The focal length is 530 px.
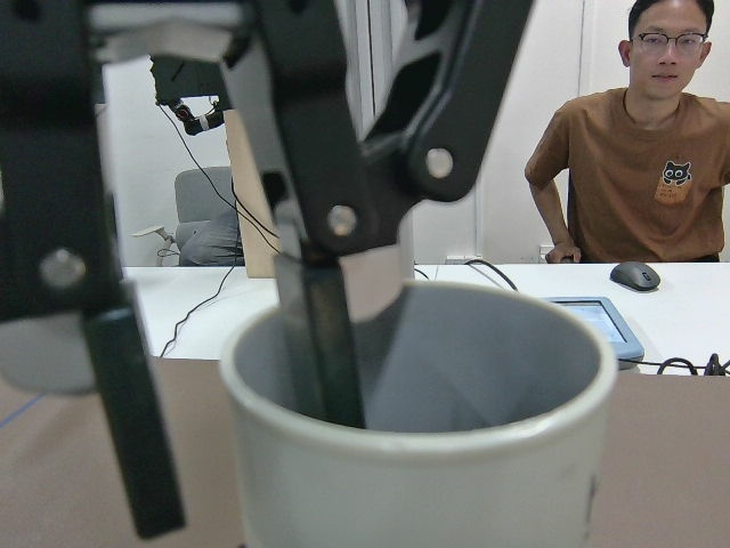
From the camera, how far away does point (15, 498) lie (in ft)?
1.468

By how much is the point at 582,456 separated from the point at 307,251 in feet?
0.207

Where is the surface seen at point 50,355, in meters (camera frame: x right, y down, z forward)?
(-0.049, 0.013, 0.082)

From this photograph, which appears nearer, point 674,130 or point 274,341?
point 274,341

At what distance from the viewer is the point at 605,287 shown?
3.538 ft

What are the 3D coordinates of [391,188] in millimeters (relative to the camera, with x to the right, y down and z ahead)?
(4, -14, 89)

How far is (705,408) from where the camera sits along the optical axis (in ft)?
1.644

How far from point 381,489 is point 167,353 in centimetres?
92.7

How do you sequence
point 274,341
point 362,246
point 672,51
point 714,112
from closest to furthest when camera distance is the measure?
point 362,246 → point 274,341 → point 672,51 → point 714,112

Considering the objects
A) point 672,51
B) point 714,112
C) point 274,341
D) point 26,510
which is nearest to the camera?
point 274,341

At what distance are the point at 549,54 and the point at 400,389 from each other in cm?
237.6

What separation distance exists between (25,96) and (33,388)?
45mm

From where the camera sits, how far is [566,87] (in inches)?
87.95

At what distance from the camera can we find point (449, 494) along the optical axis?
0.086 metres

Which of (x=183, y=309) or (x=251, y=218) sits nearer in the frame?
(x=183, y=309)

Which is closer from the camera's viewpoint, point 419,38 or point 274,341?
point 419,38

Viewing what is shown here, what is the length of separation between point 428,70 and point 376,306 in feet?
0.155

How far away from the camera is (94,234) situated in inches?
3.10

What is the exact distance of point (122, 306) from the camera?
85mm

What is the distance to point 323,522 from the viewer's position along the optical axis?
0.304 ft

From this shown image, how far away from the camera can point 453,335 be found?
15.3 centimetres

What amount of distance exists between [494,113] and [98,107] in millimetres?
70

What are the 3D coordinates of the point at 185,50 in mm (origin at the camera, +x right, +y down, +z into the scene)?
(-31, -38, 90)
